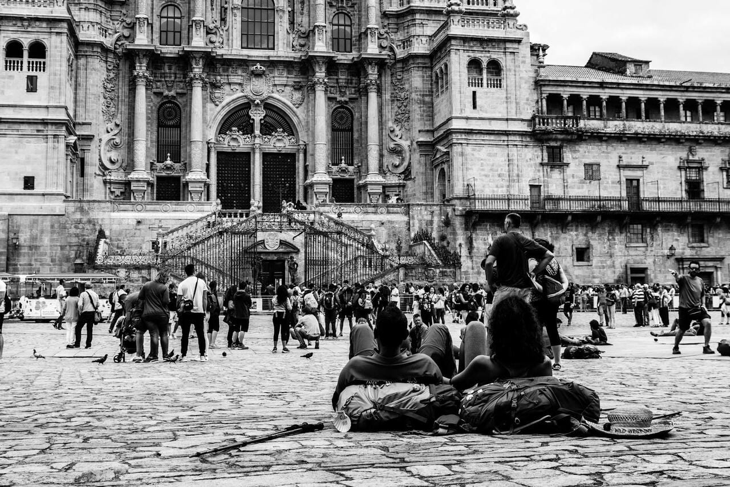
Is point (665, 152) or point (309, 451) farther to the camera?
point (665, 152)

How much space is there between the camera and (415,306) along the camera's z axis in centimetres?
2920

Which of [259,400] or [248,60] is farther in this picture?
[248,60]

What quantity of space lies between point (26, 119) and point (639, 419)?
131ft

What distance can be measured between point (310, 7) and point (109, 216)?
18.7 metres

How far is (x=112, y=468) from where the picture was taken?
5.79 metres

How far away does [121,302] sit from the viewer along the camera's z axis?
24469 millimetres

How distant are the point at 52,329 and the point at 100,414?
20.3 metres

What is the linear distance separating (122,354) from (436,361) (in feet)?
30.7

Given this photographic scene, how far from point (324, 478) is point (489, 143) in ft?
137

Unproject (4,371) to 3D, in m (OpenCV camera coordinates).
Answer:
(-5.97, 2.12, 13.86)

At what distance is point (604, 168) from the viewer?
156 ft

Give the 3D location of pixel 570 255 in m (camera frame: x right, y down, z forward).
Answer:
(10.97, 0.64, 44.69)

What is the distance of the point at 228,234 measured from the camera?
122 feet

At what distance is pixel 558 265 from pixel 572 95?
39620 mm

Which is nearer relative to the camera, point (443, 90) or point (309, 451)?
point (309, 451)

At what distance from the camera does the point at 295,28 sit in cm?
5044

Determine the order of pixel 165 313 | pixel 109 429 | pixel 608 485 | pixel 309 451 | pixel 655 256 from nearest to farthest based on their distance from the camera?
pixel 608 485, pixel 309 451, pixel 109 429, pixel 165 313, pixel 655 256

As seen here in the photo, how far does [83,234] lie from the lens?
131 feet

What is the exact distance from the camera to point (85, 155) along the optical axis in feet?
151

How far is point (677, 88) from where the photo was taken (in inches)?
1987

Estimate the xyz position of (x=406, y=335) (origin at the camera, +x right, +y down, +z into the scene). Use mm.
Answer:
(368, 821, 7445)

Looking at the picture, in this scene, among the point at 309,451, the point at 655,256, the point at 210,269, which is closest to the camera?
the point at 309,451
